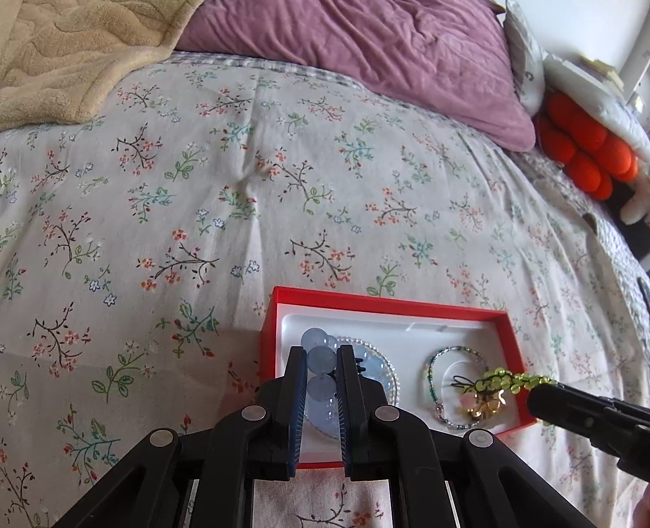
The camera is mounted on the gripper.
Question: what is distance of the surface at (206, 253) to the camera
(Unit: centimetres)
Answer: about 20.8 cm

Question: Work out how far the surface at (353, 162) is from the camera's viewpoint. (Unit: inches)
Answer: about 11.8 in

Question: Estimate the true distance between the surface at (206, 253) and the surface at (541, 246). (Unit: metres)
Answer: about 0.443 m

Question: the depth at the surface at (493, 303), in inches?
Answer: about 10.9 in

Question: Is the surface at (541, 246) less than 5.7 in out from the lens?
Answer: no

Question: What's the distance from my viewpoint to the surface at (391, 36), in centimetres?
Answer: about 41.5 cm

